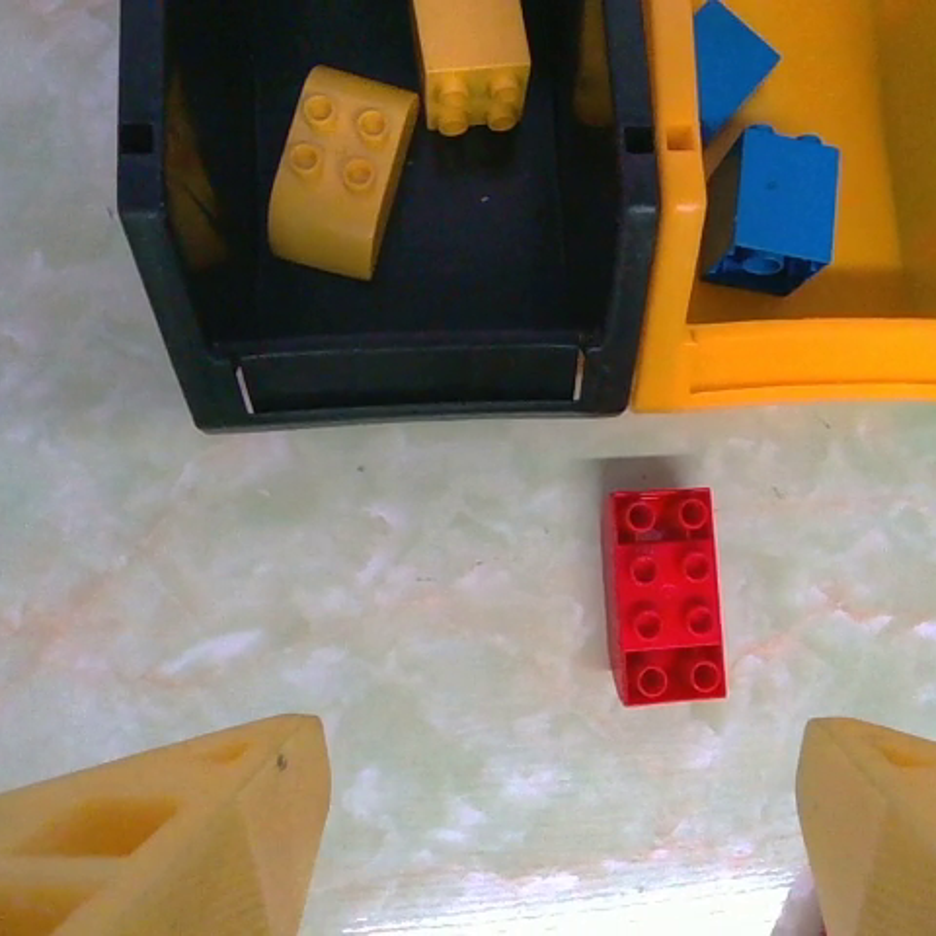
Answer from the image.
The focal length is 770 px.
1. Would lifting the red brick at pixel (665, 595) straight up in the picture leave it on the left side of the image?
no
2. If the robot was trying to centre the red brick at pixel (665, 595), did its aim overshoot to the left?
yes
